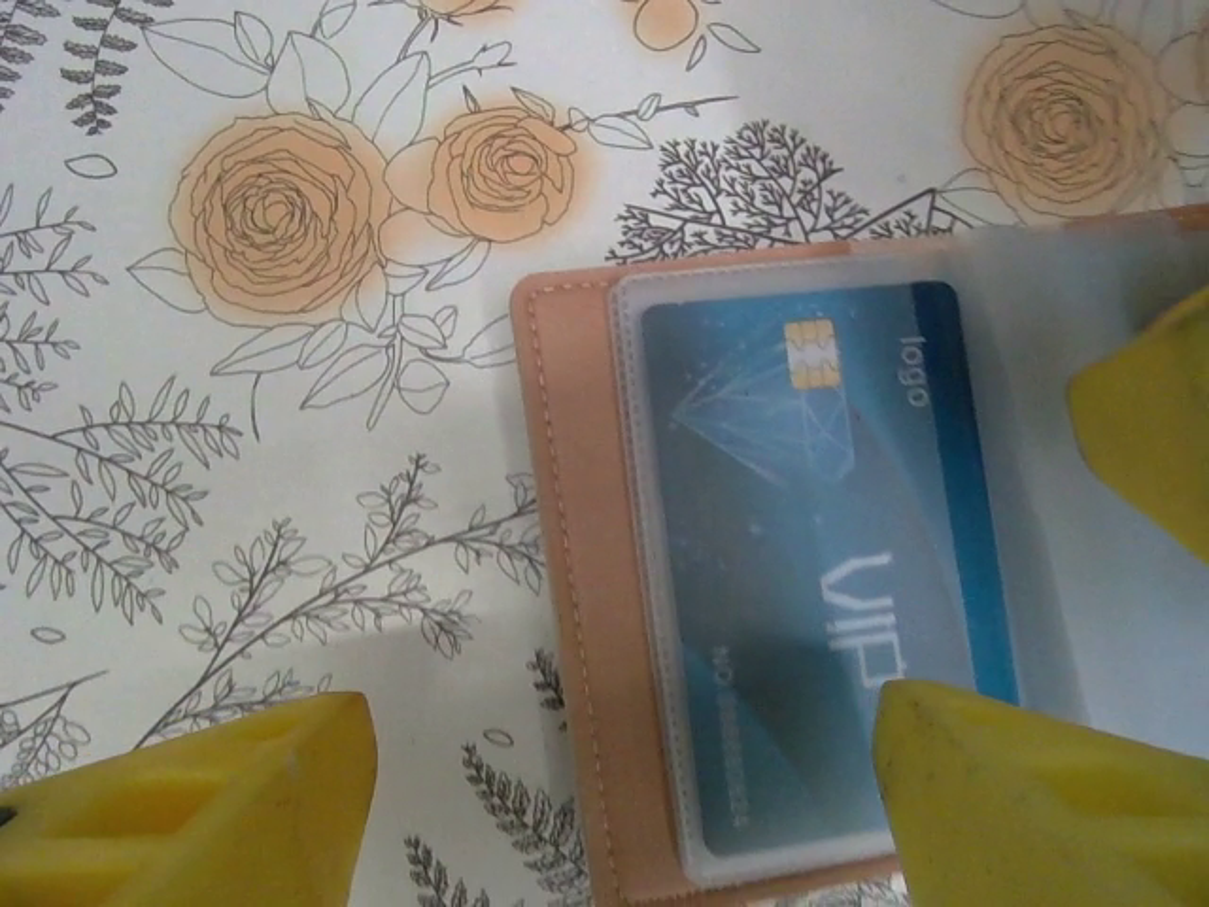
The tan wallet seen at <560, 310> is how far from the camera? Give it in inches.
Approximately 5.0 inches.
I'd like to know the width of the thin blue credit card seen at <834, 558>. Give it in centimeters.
My estimate is 5.5 centimeters.
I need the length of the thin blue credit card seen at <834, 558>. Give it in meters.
Looks like 0.089 meters.
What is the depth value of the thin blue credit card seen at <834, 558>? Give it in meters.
Estimated at 0.120 meters.
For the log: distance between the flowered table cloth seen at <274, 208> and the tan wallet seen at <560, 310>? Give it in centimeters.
5.7 centimeters or so.
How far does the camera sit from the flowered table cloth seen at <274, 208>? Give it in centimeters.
The flowered table cloth seen at <274, 208> sits about 13.4 centimeters away.
